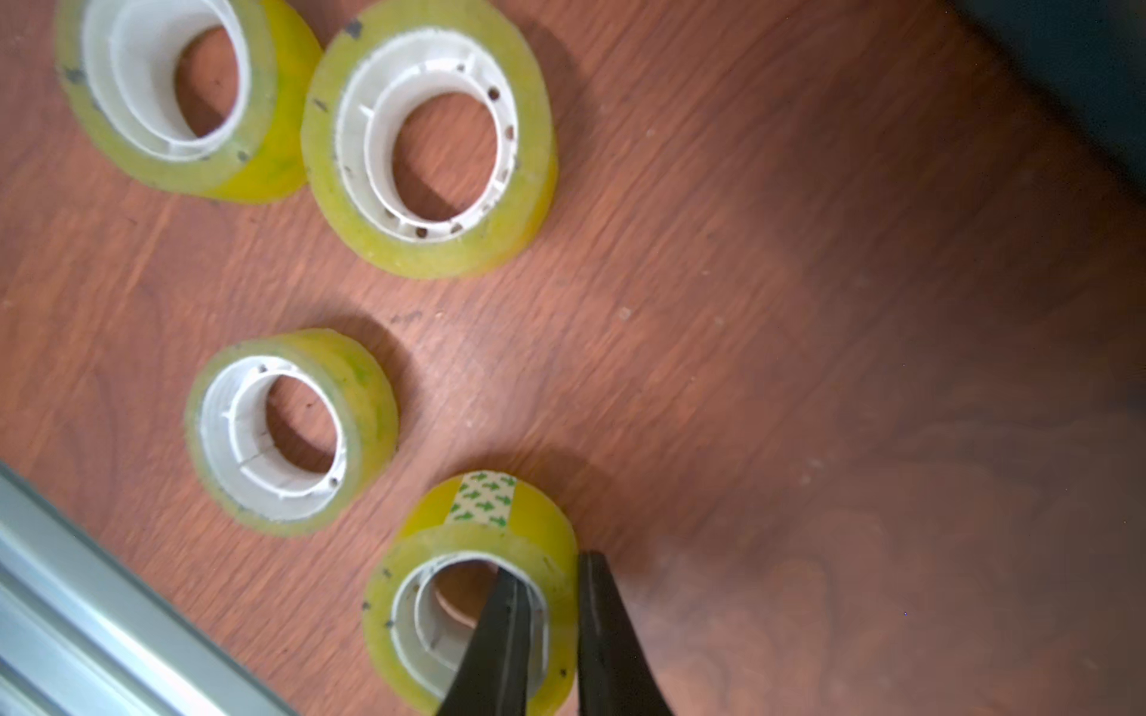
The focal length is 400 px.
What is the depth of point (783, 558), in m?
0.099
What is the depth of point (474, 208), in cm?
7.9
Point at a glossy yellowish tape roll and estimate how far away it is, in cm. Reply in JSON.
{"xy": [284, 500], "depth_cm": 9.2}
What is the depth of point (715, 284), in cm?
9.0
